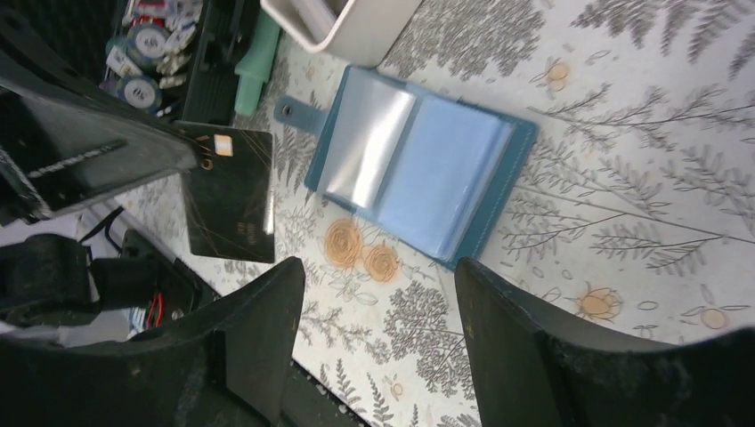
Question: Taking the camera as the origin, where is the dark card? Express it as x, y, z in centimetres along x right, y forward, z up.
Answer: (-8.7, 21.7, 1.8)

